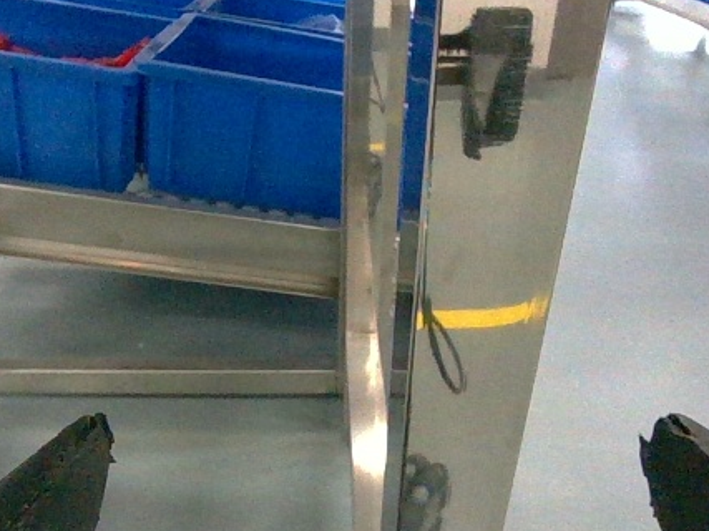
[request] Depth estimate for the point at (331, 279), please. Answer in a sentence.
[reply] The distance from the camera to the point at (331, 279) is 894 mm.
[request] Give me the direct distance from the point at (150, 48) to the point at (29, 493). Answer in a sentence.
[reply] Between the point at (150, 48) and the point at (29, 493), the distance is 858 mm.
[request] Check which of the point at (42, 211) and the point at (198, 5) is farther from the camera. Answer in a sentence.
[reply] Out of the point at (42, 211) and the point at (198, 5), the one further from the camera is the point at (198, 5).
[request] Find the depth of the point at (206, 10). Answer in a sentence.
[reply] From the viewpoint of this photo, the point at (206, 10) is 1201 mm away.
